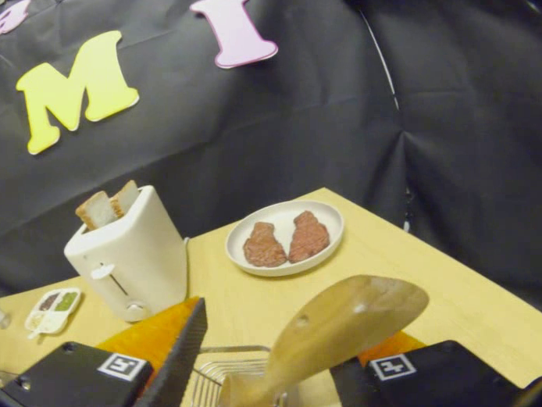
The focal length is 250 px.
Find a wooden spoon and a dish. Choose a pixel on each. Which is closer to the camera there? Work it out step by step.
Wooden spoon: at (365, 308), depth ≈ 6.6 cm
Dish: at (281, 212), depth ≈ 49.8 cm
Compare the depths: 6.6 < 49.8
Closer to the camera: wooden spoon
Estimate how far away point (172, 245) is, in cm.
39.0
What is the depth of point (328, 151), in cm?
68.4
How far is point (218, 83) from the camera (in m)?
0.565
